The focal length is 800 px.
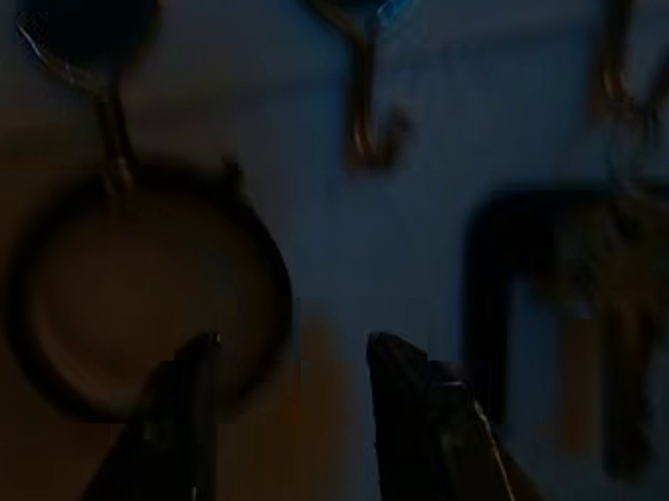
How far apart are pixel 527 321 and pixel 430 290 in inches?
0.78

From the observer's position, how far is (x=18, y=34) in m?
0.116

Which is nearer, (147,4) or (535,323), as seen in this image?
(147,4)

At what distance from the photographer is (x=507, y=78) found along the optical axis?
0.442 ft

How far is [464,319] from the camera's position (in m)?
0.151

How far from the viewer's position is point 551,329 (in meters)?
0.153

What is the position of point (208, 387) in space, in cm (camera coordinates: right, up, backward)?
(-1.6, -1.7, -9.8)

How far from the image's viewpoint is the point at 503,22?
0.131 metres

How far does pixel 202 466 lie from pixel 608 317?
3.63 inches

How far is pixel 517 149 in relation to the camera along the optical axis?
14.0 centimetres

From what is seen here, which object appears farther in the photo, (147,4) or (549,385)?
(549,385)

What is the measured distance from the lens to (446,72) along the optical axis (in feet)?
0.435

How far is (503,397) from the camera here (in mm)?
159

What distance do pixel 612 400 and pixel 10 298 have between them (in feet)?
0.371

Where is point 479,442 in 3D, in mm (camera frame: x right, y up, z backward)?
(15, -20, -85)

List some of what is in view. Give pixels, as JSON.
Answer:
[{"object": "dark round key ring", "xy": [149, 284]}]

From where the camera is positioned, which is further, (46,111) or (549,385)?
(549,385)

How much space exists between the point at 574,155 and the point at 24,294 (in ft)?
0.316
